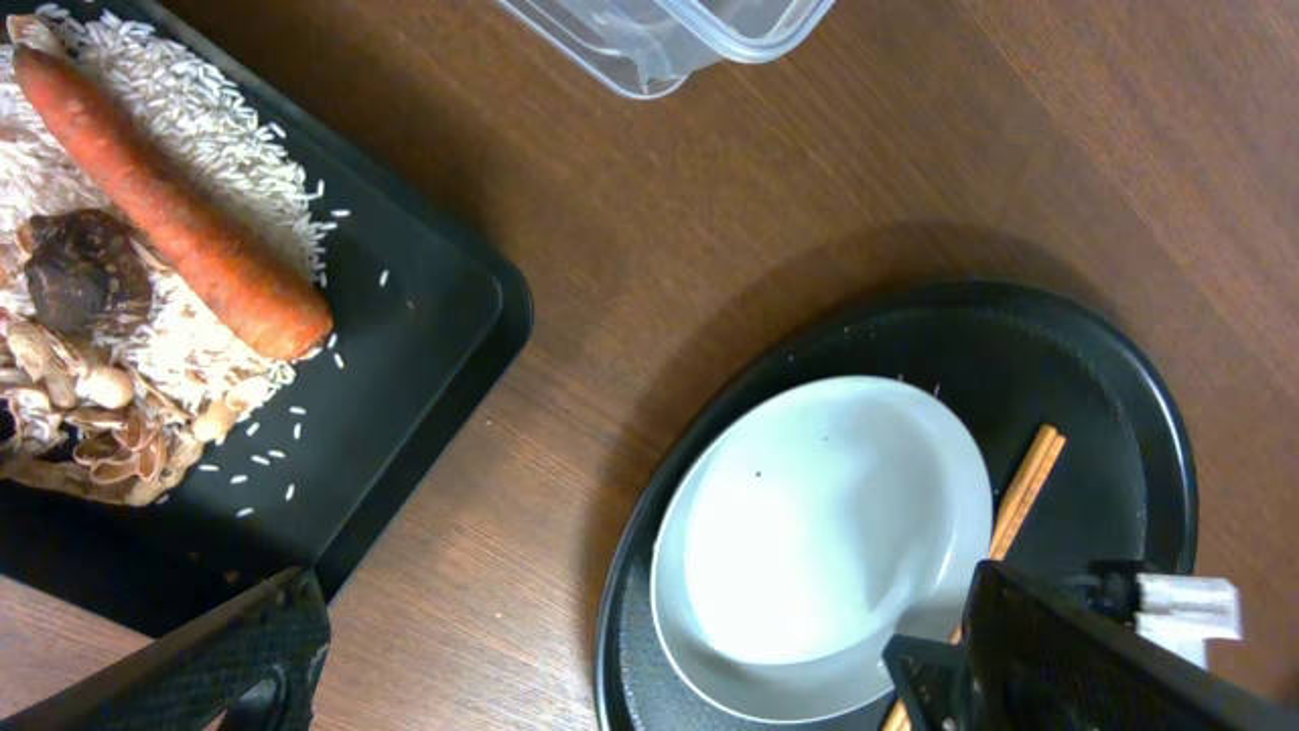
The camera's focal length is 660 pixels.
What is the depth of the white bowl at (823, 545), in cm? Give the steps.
Real span ≈ 19.0 cm
Opposite edges: (687, 683), (952, 417)
Span in the image = sqrt((952 - 687)^2 + (683 - 417)^2) = 375 px
Distance = focal length * real span / span in the image = 660 * 19.0 / 375 = 33.4 cm
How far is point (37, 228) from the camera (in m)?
0.214
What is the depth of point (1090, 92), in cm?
33.3
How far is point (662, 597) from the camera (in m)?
0.316
